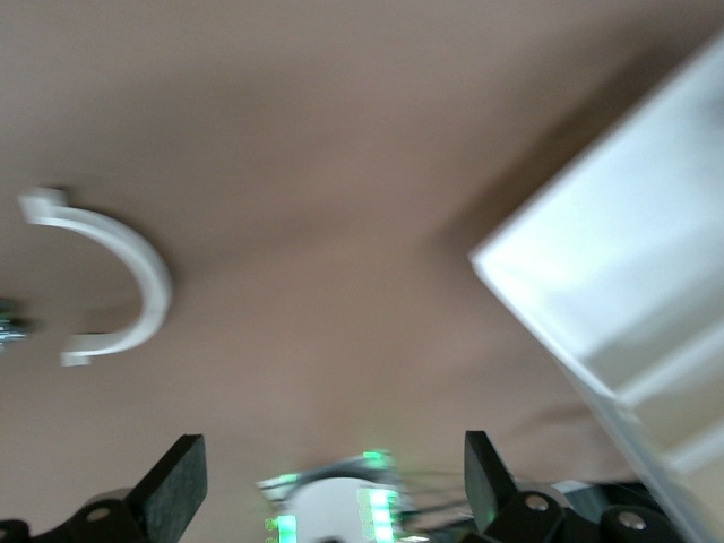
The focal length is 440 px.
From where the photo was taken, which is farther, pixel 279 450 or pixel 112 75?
pixel 279 450

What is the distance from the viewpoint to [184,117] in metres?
0.361

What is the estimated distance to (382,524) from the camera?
678 mm

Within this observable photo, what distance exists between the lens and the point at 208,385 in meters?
0.529

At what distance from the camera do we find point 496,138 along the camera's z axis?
402 mm

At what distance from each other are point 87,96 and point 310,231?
21.2 cm

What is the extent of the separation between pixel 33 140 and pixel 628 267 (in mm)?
576

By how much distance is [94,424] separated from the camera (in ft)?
1.780

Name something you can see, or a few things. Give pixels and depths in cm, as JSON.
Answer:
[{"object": "drawer", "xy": [634, 283], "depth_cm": 47.2}, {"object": "white curved clip", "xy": [155, 283], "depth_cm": 42.3}]

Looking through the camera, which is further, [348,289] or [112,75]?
[348,289]

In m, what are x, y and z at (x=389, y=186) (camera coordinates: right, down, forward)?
(0.023, -0.086, 0.416)

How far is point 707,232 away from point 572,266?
0.137 m

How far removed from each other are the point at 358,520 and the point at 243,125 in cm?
55.1

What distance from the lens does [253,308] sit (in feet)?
1.559

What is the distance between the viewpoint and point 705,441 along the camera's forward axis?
13.85 inches

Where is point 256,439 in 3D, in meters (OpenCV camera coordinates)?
(-0.148, 0.222, 0.593)

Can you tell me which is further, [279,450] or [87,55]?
[279,450]

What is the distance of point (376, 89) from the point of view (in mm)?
367
